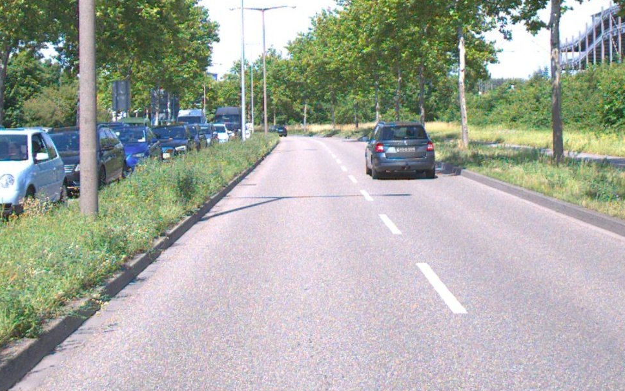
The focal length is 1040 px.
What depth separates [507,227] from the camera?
1450 cm

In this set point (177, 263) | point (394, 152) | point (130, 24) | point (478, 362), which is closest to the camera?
point (478, 362)

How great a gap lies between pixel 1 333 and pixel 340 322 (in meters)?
2.60

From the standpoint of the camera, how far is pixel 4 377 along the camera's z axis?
607 centimetres

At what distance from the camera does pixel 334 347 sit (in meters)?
7.09

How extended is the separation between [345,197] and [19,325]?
13321mm

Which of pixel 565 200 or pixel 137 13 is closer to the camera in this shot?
pixel 565 200

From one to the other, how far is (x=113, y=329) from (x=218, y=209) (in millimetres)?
10367

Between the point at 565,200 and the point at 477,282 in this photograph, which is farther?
the point at 565,200

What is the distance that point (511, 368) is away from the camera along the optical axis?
21.4 ft

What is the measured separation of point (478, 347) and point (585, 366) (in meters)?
0.76

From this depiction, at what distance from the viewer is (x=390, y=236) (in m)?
13.5

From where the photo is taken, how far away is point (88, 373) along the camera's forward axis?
668 centimetres

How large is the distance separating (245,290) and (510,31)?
34.6 m

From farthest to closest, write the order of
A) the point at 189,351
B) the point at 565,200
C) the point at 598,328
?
the point at 565,200 → the point at 598,328 → the point at 189,351

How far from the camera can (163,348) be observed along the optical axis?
23.4ft

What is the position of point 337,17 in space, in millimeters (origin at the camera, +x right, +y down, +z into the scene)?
(1693, -11570, 70528)

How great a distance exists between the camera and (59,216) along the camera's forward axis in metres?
12.3

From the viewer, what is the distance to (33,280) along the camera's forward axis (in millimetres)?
7728

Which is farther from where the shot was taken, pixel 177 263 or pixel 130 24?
pixel 130 24

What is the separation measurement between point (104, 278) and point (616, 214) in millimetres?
8057

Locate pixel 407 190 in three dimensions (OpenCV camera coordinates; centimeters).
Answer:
(196, -9, 2141)

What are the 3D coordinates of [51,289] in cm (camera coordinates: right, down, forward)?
(-189, 64, 764)
